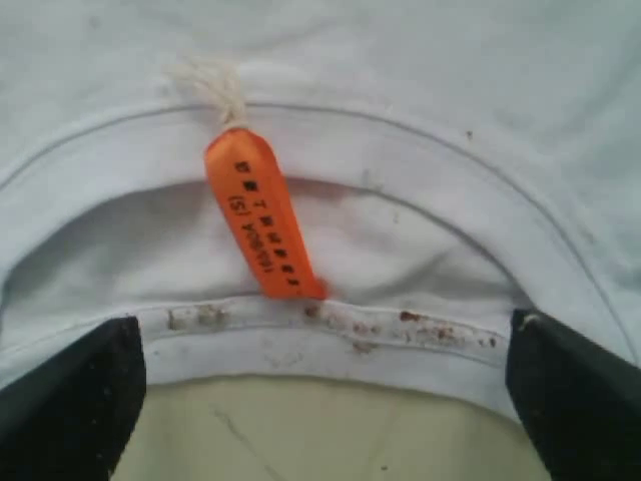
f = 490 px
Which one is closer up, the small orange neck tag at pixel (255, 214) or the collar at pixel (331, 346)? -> The small orange neck tag.
